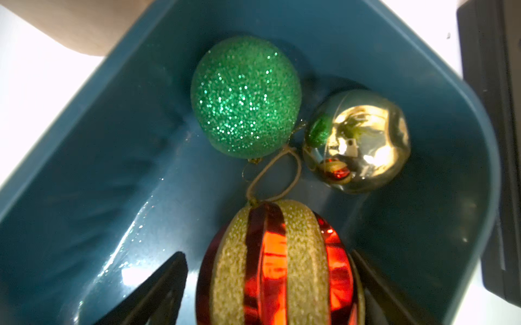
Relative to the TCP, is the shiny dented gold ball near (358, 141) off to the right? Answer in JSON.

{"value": true}

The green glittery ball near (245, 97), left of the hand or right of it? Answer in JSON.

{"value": "left"}

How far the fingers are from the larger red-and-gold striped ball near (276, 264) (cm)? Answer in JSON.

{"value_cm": 2.8}

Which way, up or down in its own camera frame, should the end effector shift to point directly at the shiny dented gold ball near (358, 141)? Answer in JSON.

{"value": "up"}

